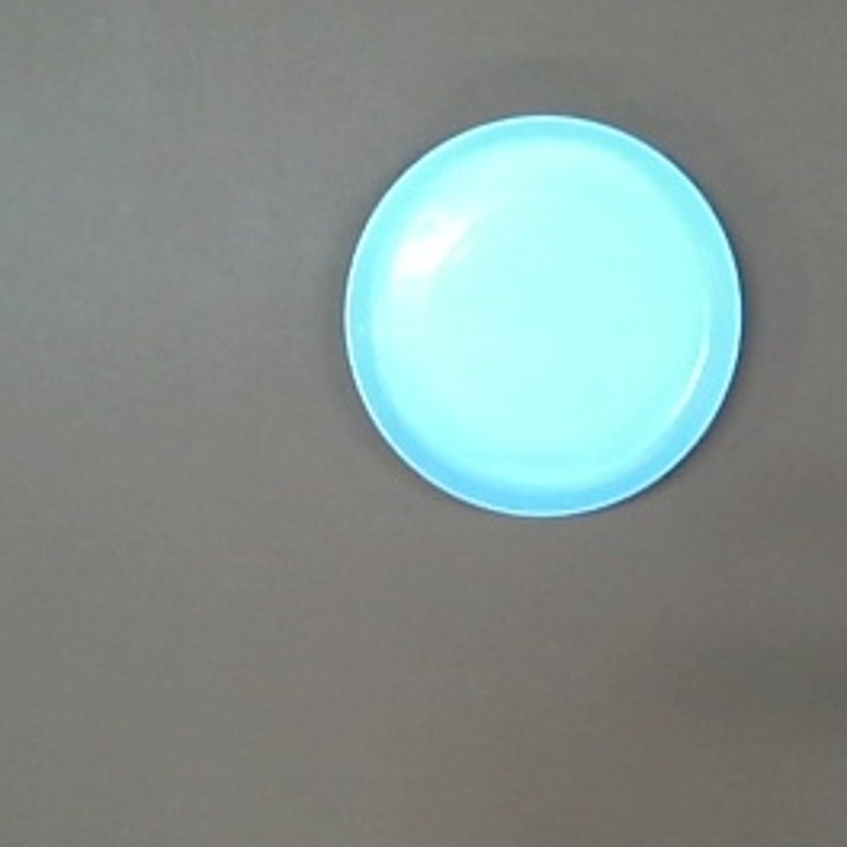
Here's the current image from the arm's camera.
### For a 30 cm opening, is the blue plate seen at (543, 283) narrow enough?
Yes.

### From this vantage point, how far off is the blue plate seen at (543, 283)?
Approximately 590 mm.

